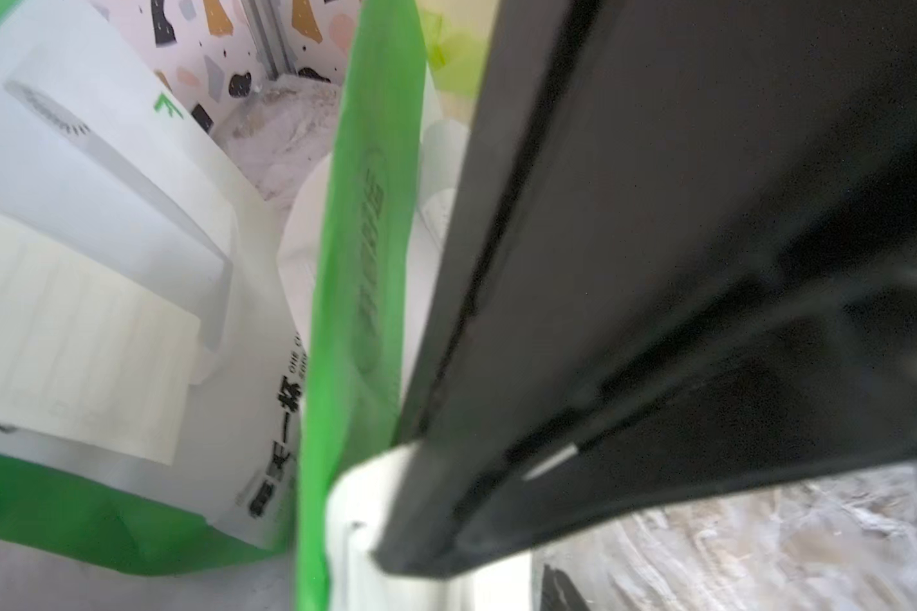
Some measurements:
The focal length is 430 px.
**How far do I need to slide sideways to line up with the cream-white ruled paper receipt in cm? Round it.**
Best guess: 15 cm left.

